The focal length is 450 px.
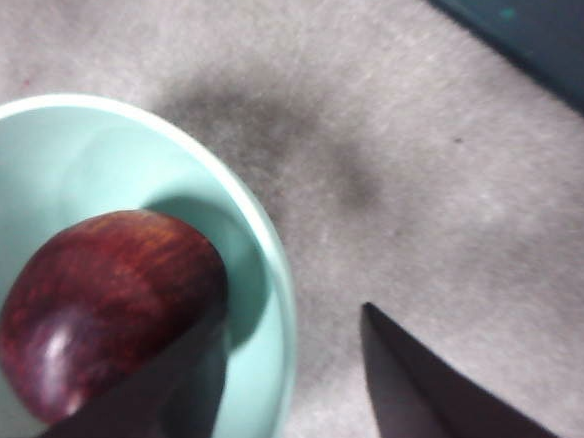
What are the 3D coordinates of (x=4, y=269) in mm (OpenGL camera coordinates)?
(-87, -15, -138)

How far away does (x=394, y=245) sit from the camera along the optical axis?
0.15 m

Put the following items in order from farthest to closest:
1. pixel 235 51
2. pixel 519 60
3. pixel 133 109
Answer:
pixel 235 51 > pixel 519 60 > pixel 133 109

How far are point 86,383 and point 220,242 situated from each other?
0.06 meters

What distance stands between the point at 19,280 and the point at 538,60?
158 millimetres

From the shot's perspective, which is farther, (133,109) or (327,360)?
(327,360)

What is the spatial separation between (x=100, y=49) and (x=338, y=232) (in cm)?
11.0

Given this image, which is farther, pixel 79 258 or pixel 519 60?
pixel 519 60

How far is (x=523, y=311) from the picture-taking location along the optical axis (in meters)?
0.14

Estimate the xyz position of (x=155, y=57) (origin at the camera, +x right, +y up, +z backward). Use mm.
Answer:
(-49, 58, -162)

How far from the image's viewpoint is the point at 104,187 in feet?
0.48

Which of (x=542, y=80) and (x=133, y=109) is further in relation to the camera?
(x=542, y=80)

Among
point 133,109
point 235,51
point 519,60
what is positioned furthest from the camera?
point 235,51

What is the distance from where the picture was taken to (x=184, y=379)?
0.09 meters

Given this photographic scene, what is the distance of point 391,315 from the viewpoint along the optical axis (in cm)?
15.4

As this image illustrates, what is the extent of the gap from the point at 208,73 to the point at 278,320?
89mm

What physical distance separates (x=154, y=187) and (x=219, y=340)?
6.3 centimetres

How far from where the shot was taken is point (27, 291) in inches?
4.46

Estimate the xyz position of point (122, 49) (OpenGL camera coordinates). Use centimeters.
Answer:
(-6.2, 6.2, -16.4)

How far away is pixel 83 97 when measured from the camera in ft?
0.36

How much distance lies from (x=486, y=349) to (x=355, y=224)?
5.9 centimetres

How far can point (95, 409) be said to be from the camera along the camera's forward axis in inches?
2.94

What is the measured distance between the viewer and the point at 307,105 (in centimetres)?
15.3
